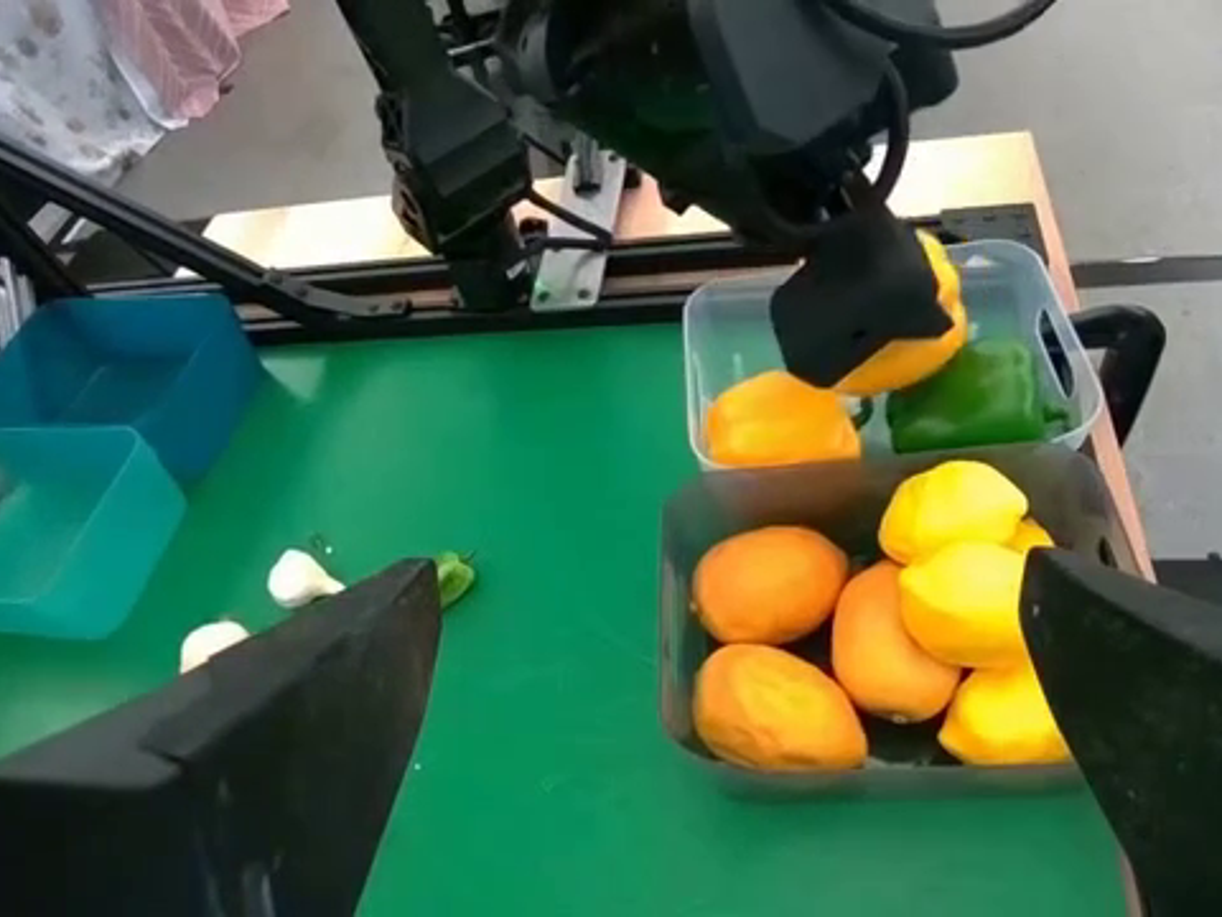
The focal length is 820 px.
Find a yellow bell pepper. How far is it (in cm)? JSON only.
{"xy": [1001, 729], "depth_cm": 34.0}
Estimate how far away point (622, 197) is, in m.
0.673
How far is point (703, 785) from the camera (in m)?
0.399
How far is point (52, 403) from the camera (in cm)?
64.3
